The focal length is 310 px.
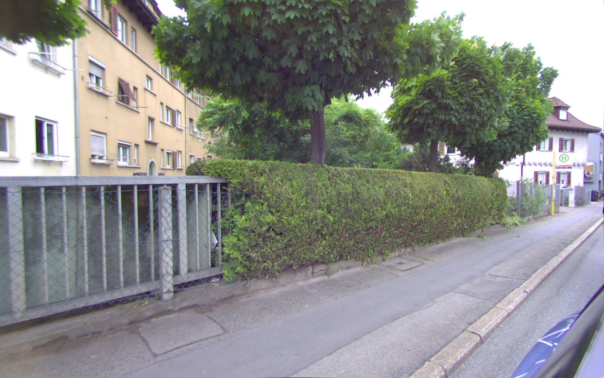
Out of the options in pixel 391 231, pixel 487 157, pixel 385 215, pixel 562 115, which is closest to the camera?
pixel 385 215

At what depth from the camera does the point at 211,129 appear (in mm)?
12820

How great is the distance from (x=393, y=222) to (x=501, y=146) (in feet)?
21.3

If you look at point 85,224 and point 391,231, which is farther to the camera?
point 391,231

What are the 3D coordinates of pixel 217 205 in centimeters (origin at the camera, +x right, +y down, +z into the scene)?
(-95, 23, 371)

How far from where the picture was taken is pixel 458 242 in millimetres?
7492

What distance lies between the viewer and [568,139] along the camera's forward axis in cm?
2777

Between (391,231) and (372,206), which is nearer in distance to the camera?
(372,206)

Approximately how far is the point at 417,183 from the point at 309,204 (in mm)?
3049

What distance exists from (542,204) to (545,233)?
709 cm

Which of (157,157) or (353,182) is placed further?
(157,157)

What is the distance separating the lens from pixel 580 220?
14.1m

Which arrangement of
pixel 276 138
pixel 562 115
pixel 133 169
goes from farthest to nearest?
pixel 562 115
pixel 133 169
pixel 276 138

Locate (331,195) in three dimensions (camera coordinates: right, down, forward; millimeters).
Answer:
(487, 134, 4524)

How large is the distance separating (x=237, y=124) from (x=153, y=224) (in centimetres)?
1031

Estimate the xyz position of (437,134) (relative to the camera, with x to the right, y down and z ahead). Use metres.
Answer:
(3.19, -1.12, 7.14)

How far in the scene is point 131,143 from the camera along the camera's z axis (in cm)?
1631

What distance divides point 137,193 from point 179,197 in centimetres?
41

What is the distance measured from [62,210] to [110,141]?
13460 millimetres

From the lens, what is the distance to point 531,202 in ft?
42.1

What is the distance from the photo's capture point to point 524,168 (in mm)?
25813

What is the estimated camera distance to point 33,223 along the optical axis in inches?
102

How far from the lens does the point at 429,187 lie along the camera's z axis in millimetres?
6549
